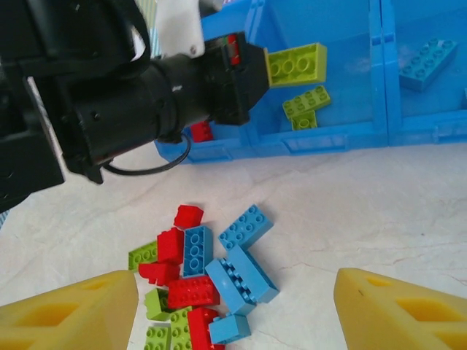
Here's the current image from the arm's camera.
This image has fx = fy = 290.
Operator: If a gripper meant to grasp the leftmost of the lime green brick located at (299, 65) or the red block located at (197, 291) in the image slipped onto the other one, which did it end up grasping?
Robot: the lime green brick
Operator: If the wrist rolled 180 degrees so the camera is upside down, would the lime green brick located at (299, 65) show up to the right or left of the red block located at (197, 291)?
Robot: left
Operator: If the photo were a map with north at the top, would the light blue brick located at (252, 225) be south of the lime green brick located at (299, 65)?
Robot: yes
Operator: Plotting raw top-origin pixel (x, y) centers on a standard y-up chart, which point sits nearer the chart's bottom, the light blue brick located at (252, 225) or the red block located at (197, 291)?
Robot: the light blue brick
